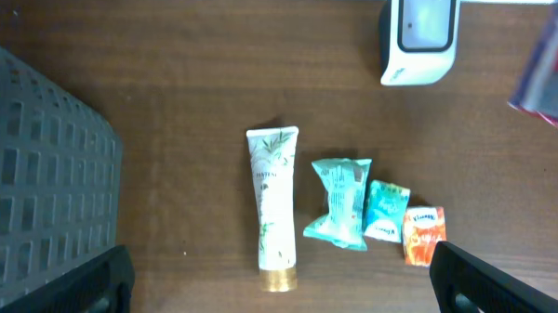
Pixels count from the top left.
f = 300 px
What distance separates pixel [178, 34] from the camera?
46.3 cm
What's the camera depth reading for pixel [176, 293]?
41.9 cm
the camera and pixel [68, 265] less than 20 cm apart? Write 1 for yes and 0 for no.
0
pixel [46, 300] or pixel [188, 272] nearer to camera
pixel [46, 300]
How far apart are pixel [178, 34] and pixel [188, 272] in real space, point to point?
35.3 cm
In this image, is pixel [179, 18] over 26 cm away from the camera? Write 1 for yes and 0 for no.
1
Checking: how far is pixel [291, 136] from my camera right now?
41.0 cm
